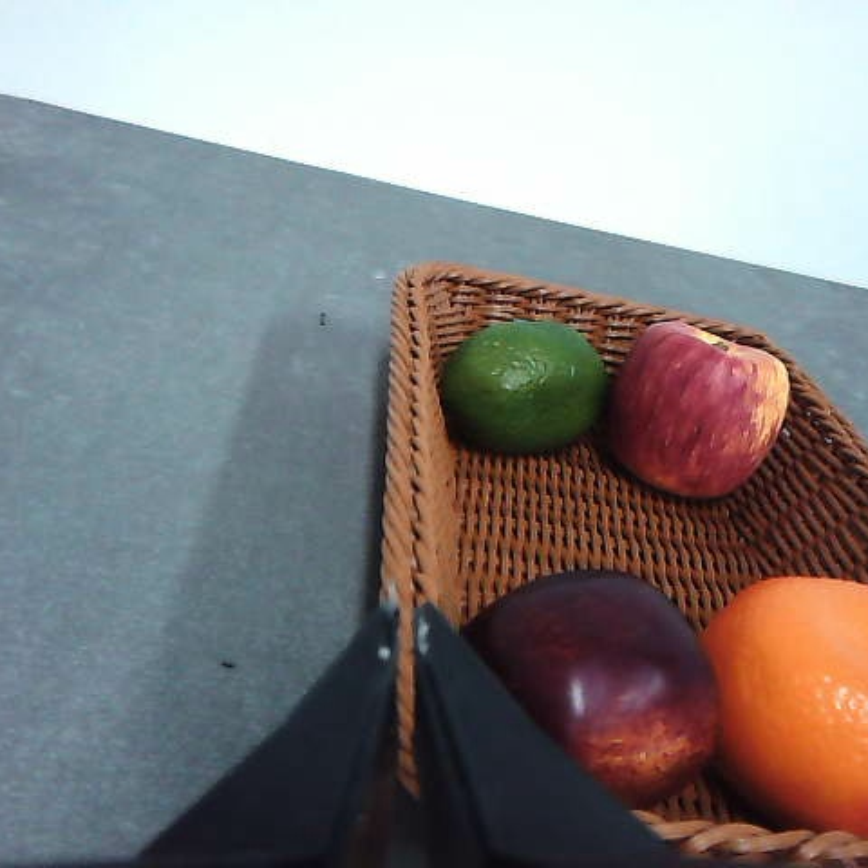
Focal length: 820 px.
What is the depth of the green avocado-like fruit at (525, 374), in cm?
34.9
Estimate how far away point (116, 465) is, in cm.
32.1
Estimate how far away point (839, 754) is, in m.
0.20
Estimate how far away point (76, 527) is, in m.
0.29
